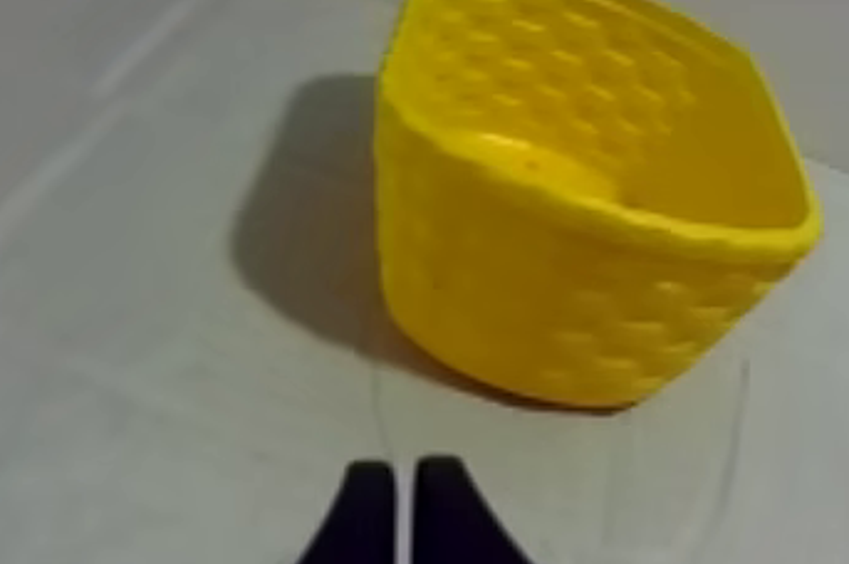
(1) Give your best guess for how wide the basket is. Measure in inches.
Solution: approx. 6.6 inches
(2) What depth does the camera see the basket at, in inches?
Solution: approx. 12.9 inches
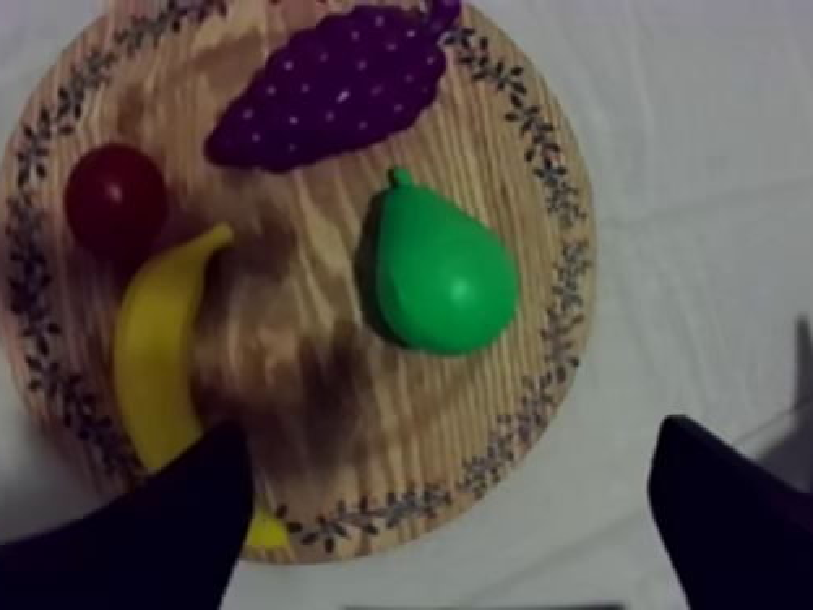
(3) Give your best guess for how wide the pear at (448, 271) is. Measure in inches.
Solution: approx. 2.9 inches
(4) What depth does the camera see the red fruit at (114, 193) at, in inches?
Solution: approx. 9.6 inches
